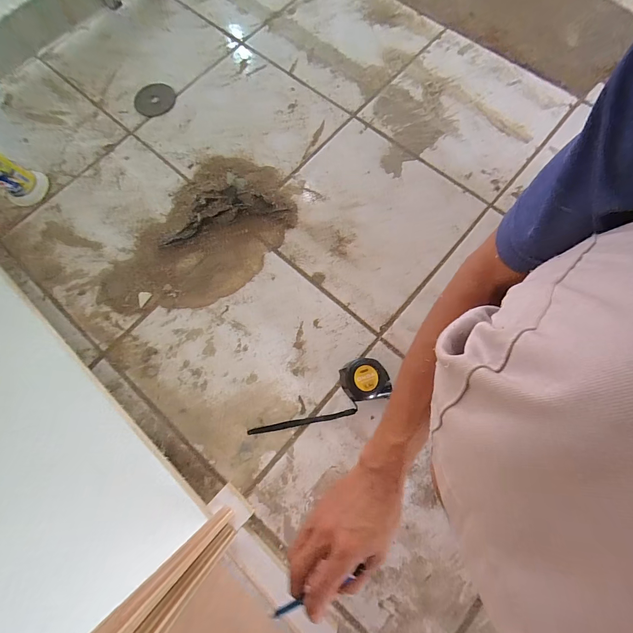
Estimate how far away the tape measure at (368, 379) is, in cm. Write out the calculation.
Opposite edges: (339, 381), (391, 382)
Actual span ≈ 7.4 cm
Span in the image = sqrt((391 - 339)^2 + (382 - 381)^2) = 52 px
Focal length ≈ 330 px
Distance = focal length * actual span / span in the image = 330 * 7.4 / 52 = 47.0 cm
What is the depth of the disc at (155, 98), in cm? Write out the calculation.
Opposite edges: (133, 100), (176, 100)
Actual span ≈ 8.3 cm
Span in the image = 176 - 133 = 43 px
Distance = focal length * actual span / span in the image = 330 * 8.3 / 43 = 63.7 cm
